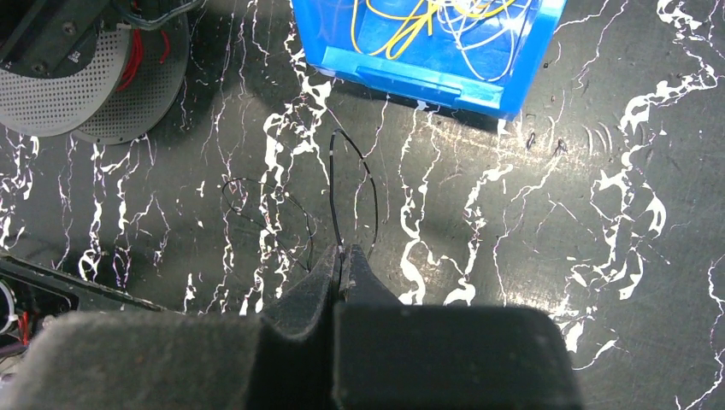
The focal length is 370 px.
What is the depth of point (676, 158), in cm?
26.1
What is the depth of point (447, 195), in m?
0.303
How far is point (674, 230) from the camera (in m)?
0.264
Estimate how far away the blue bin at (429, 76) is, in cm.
24.3
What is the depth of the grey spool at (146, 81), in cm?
38.8
